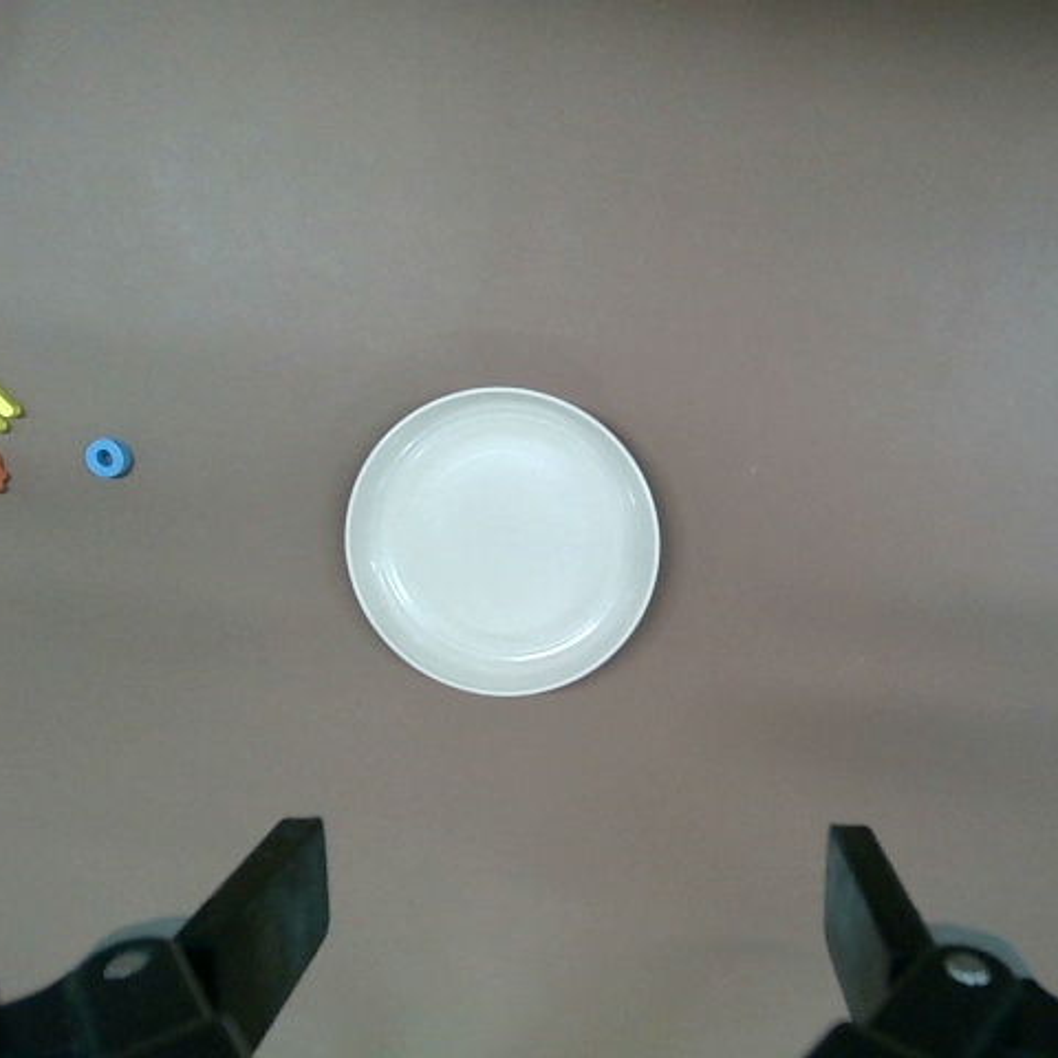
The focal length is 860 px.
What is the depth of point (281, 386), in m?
0.546
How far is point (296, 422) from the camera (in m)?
0.550
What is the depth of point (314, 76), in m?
0.513
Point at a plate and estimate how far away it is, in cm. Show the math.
Position in the image: (499, 516)
Endpoints: (347, 542), (657, 542)
Span in pixels = 657 - 347 = 310 px
True span ≈ 19.7 cm
Distance from the camera = focal length * true span / span in pixels = 860 * 19.7 / 310 = 54.7 cm
